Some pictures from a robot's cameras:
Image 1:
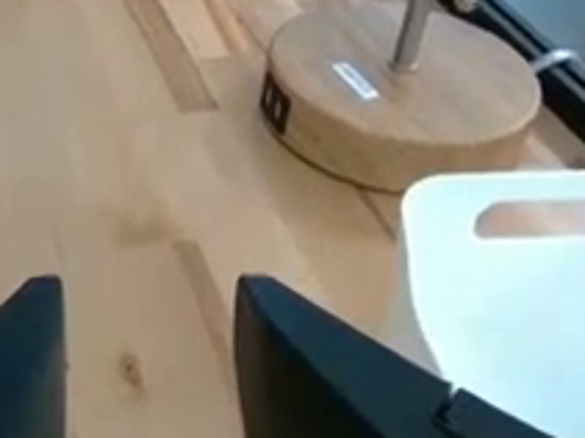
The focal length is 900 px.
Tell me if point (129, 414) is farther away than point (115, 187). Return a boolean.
false

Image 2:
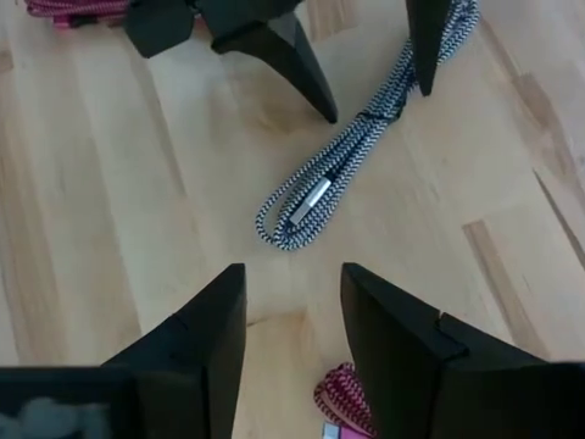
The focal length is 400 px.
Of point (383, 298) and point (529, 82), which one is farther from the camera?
Point (529, 82) is further.

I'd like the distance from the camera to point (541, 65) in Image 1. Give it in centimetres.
54.1 cm.

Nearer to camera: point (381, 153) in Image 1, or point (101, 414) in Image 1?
Looks like point (101, 414) in Image 1.

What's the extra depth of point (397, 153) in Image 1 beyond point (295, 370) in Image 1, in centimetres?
36.3 cm behind.

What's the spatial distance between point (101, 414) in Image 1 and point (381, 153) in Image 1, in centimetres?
Around 19.2 cm, point to point.

